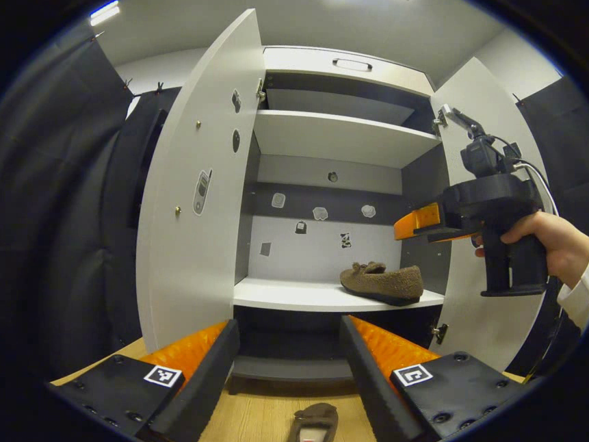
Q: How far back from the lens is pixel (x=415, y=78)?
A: Roughly 19.5 in.
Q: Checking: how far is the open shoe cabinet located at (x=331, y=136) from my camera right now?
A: Roughly 22.4 in.
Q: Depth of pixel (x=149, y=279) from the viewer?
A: Roughly 5.2 in.
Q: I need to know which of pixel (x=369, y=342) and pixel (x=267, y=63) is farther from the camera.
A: Pixel (x=267, y=63).
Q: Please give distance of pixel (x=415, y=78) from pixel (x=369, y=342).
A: Roughly 32.2 in.
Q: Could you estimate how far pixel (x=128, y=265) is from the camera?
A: Roughly 32.2 in.
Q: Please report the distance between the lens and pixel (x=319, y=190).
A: Roughly 28.7 in.
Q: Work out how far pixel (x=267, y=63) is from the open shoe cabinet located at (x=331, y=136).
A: Roughly 13.2 in.
